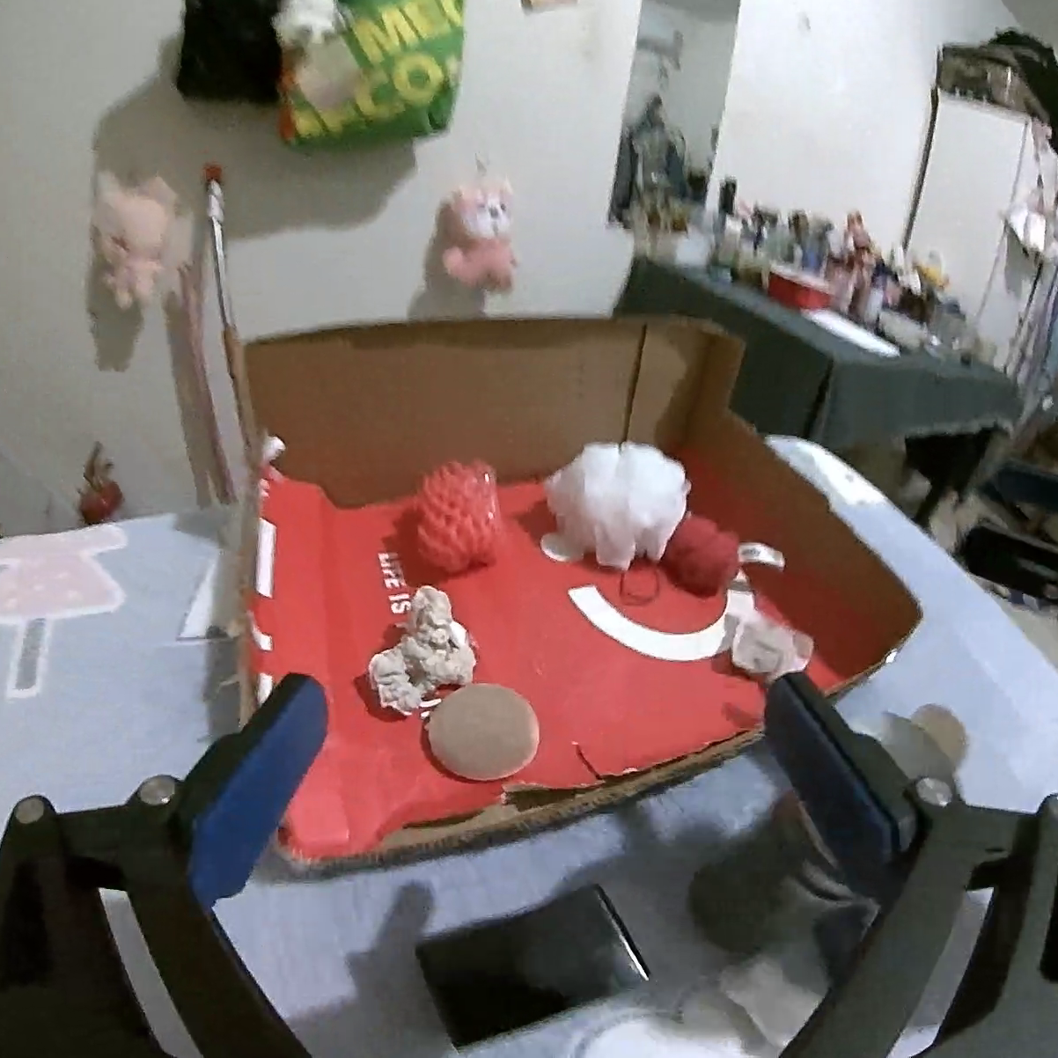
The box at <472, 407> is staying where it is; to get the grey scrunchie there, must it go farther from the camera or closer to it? farther
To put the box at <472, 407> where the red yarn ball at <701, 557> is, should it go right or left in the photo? right
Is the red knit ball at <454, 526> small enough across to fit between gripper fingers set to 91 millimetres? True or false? true
